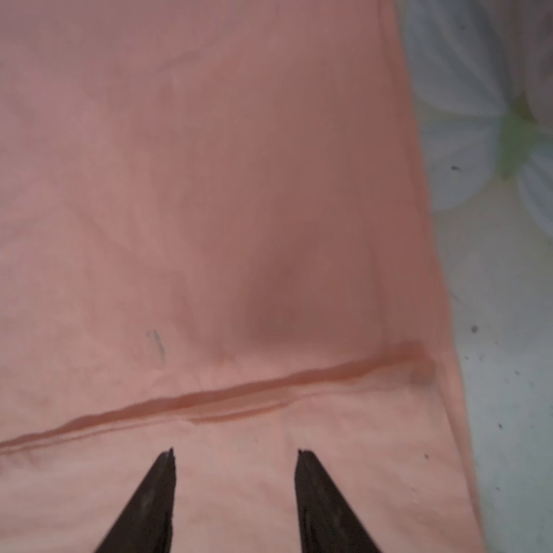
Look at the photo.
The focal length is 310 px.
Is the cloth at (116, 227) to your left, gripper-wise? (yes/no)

yes

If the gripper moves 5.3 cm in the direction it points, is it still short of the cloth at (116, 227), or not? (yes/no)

yes

